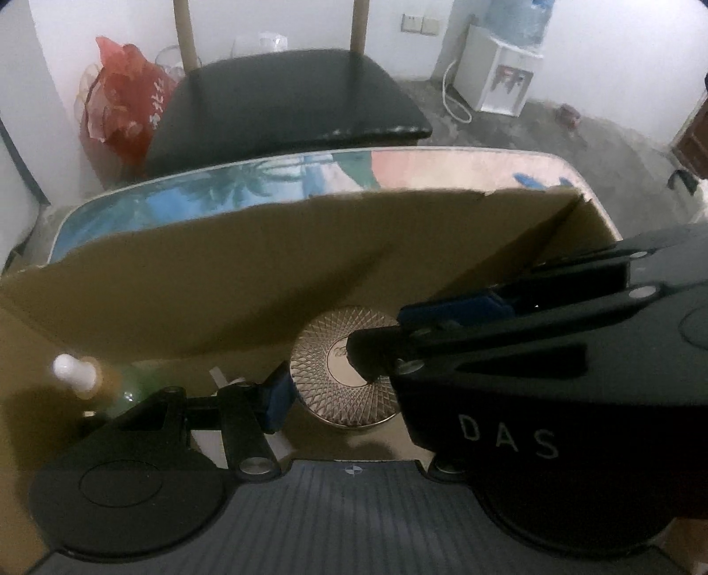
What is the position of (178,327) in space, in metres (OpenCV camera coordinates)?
(-0.096, 0.018, 0.161)

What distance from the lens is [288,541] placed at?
0.041 meters

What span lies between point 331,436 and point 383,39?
1.537m

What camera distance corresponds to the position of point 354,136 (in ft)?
1.309

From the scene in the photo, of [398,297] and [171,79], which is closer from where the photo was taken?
[398,297]

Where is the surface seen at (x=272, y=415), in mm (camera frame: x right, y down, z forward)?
(-29, 42, 108)

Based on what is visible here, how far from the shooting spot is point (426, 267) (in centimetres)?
16.9

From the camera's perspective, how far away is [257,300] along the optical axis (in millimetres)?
158

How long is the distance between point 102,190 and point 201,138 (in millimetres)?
870

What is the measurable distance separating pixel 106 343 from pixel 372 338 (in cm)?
15.9

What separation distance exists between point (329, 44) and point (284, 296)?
4.843 ft

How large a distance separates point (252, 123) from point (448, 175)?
28.0 centimetres

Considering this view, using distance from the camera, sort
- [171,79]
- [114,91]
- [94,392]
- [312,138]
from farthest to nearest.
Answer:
[171,79] > [114,91] > [312,138] > [94,392]

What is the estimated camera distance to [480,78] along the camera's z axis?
1.150 m

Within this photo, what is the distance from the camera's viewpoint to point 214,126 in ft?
1.315

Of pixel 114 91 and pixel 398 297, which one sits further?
pixel 114 91

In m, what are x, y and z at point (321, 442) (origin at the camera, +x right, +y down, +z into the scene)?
(-0.021, 0.089, 0.184)

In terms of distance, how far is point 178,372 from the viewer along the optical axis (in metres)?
0.192

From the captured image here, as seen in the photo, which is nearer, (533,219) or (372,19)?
(533,219)

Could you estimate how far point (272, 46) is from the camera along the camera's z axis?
1104mm

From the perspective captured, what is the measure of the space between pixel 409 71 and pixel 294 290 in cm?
157.9

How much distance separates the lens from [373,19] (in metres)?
1.053

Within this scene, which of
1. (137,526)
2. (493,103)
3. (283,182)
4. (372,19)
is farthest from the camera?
(493,103)
